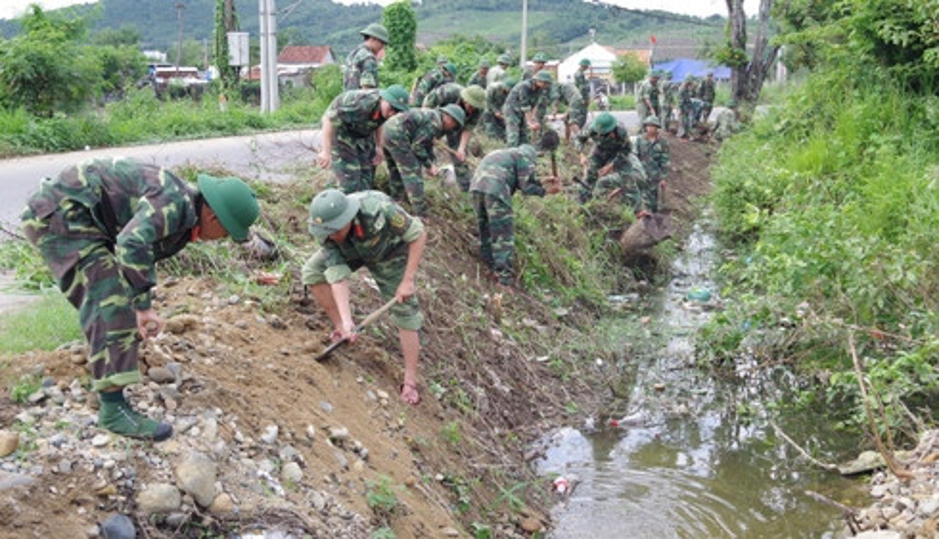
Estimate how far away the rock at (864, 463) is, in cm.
564.8
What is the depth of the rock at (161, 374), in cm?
414.5
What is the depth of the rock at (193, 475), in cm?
354.3
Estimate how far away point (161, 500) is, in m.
3.414
